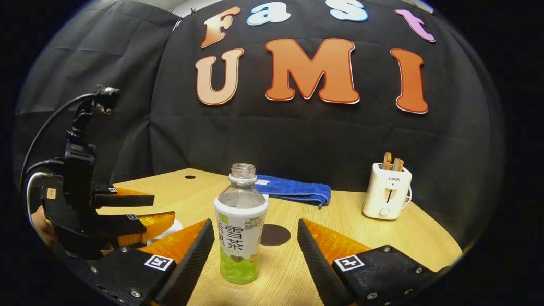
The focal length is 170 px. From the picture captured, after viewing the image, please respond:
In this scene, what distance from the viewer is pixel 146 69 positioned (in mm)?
750

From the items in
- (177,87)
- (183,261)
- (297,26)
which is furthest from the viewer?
(177,87)

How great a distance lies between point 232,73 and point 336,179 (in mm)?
705

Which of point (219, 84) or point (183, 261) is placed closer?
point (183, 261)

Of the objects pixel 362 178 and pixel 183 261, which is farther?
pixel 362 178

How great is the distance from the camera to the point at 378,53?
0.47 m

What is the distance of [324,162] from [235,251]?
0.54m

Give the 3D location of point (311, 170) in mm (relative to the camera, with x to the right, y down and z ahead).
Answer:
(160, 78, 659)

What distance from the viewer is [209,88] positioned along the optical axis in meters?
0.75

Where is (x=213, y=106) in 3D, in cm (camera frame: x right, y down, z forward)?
(-28.7, -26.0, 76.0)

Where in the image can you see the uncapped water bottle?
[240, 223]

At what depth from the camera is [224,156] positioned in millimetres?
781

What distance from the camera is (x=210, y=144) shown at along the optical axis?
79.4 cm

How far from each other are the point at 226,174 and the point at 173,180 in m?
0.26

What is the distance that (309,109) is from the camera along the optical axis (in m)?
0.61

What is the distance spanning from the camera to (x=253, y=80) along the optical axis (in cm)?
67.1

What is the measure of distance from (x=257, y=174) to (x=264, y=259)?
501 mm

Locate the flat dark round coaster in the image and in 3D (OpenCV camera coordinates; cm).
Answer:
[275, 234], at (1.3, 21.4, 34.8)

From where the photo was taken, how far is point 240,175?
0.542 ft
